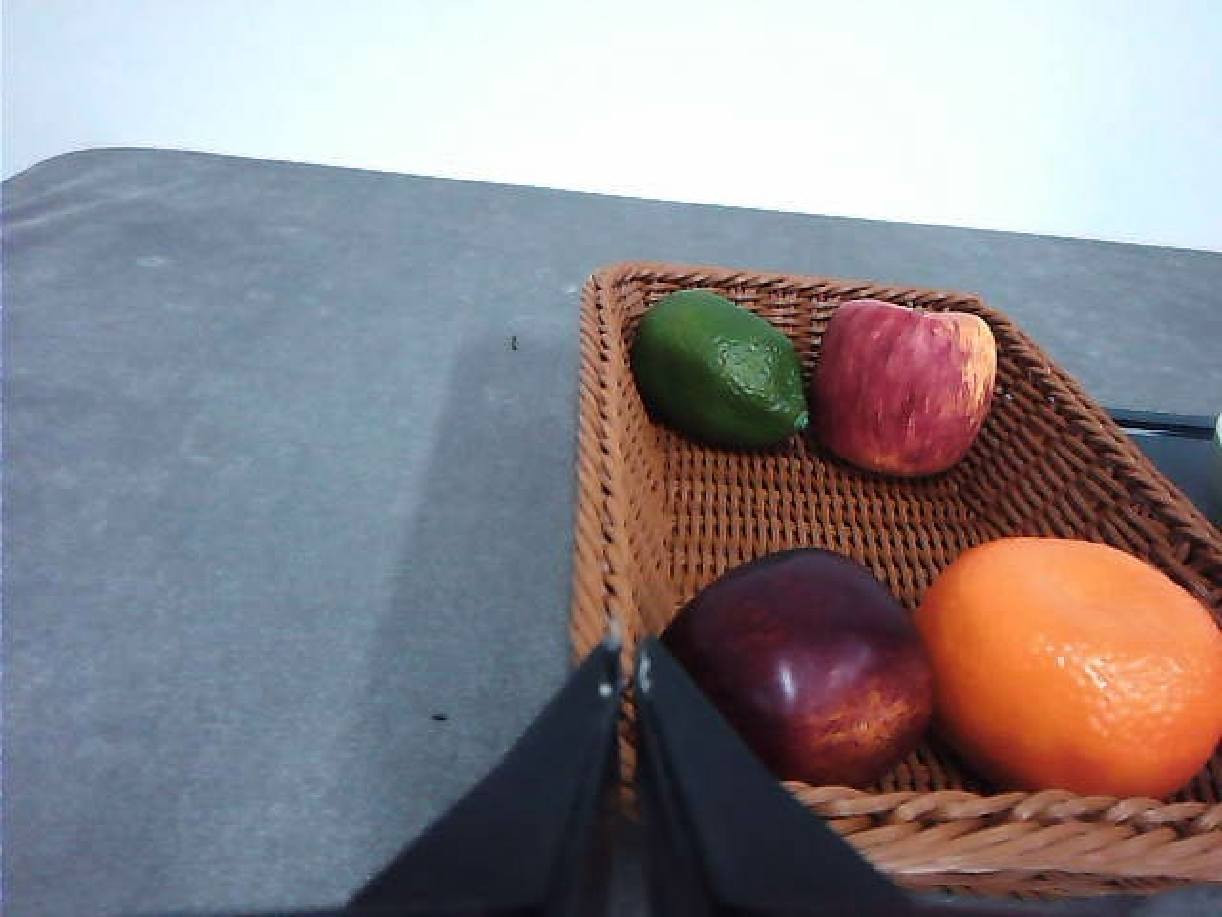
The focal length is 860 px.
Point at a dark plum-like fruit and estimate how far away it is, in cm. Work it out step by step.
Position in the image: (812, 661)
Opposite edges: (736, 569), (897, 761)
Span in pixels = sqrt((897 - 736)^2 + (761 - 569)^2) = 251 px
Actual span: about 5.8 cm
Distance from the camera = focal length * actual span / span in pixels = 860 * 5.8 / 251 = 19.9 cm
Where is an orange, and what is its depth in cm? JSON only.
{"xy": [1070, 661], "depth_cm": 20.8}
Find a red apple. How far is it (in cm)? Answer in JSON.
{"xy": [902, 383], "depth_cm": 33.2}
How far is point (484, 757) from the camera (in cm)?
24.7
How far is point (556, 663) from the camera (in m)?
0.279
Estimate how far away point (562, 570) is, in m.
0.316
